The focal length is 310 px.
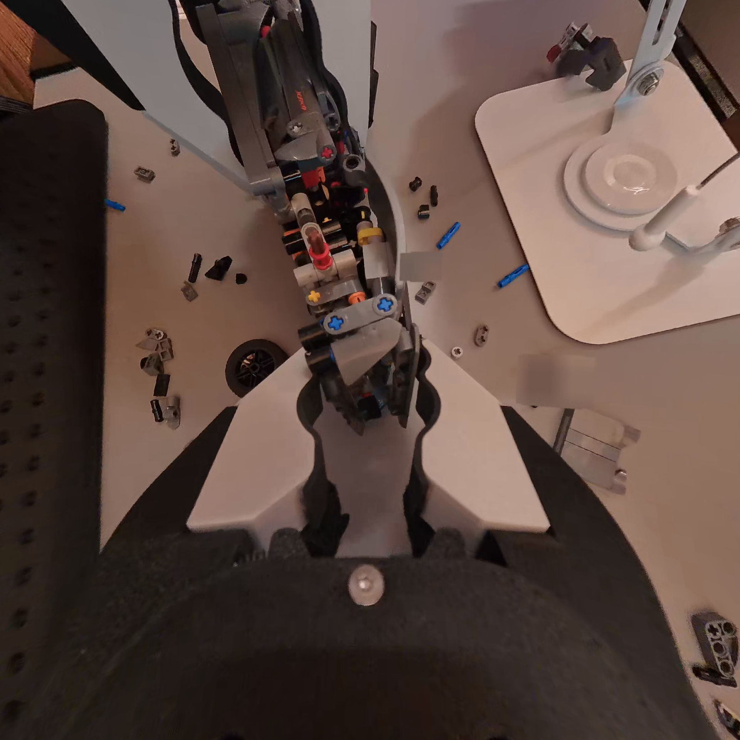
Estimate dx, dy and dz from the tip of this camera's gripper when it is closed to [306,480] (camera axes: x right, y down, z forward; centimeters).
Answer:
(-1.5, 4.0, -8.2)

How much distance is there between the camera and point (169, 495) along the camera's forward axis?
67mm

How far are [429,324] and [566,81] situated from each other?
24.2 centimetres

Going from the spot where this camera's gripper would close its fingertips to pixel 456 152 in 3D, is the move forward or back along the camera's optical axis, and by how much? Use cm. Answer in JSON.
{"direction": "forward", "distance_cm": 10.3}

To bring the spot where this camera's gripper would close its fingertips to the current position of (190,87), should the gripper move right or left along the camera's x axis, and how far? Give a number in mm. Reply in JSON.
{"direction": "left", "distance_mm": 60}

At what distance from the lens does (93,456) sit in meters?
0.214

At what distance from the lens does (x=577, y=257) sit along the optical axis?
0.722ft

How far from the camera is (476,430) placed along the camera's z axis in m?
0.084

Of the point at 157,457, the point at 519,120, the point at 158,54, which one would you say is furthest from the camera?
the point at 519,120

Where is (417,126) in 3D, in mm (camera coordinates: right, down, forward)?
(41, -208, 266)

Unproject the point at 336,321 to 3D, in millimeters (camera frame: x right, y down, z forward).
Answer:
(-10, -15, 95)

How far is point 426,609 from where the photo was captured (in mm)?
47

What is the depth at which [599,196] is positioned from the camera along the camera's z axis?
220mm

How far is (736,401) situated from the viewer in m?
0.190

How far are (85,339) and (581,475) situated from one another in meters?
0.351

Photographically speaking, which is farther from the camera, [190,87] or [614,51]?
[614,51]

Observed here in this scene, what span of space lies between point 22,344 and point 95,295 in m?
0.057

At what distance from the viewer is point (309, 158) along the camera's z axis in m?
0.117

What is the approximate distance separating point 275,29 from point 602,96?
0.887 feet

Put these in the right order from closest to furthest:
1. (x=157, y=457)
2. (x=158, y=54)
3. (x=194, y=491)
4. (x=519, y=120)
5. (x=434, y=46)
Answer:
(x=194, y=491) < (x=158, y=54) < (x=157, y=457) < (x=519, y=120) < (x=434, y=46)

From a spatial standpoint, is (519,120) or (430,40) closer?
(519,120)

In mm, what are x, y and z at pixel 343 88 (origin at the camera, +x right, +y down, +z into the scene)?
(-10, -110, 121)

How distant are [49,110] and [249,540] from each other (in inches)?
17.18

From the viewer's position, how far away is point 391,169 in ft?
0.845

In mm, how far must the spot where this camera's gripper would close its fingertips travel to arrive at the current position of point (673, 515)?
202

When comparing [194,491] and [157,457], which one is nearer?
[194,491]

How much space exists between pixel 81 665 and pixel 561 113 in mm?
378
